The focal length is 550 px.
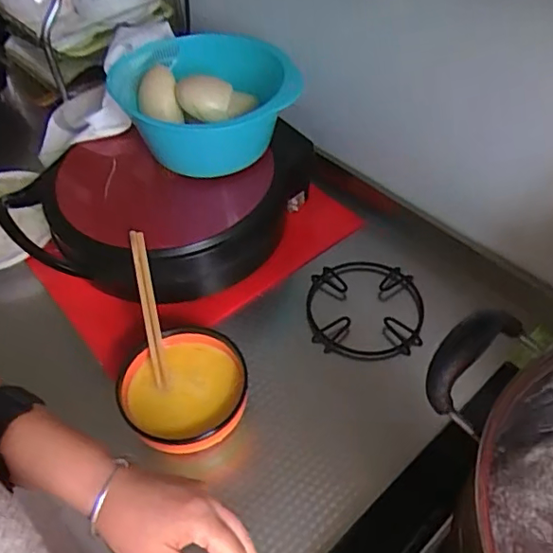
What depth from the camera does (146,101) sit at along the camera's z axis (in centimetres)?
72.6

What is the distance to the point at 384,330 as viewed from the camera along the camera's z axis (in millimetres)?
700

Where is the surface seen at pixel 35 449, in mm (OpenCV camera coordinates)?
(-173, 124, 397)

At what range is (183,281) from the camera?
2.234 ft

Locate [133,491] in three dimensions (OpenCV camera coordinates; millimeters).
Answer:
(-103, 155, 397)

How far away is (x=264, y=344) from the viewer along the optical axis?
69.7 centimetres

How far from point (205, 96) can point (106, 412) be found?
0.407 meters

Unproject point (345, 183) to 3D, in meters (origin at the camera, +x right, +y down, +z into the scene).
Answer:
(0.102, -0.139, 0.826)

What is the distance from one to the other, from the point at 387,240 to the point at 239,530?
504 millimetres

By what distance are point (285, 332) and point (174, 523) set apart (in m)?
0.348

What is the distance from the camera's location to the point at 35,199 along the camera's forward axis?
0.731 meters

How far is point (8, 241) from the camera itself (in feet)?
2.514

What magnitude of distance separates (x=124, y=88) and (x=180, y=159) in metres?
0.122

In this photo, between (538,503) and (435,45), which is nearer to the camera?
(538,503)

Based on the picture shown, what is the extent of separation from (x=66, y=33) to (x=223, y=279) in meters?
0.524

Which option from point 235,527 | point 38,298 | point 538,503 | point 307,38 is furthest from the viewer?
point 307,38

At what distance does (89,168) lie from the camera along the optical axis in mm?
1105

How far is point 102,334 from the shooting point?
706mm

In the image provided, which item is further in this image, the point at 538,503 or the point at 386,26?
the point at 386,26

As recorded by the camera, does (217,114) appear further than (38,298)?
No

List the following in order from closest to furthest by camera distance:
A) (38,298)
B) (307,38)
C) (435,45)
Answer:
(435,45) → (38,298) → (307,38)

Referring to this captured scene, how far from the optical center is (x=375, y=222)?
2.660 feet

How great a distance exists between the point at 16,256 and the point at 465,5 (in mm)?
628
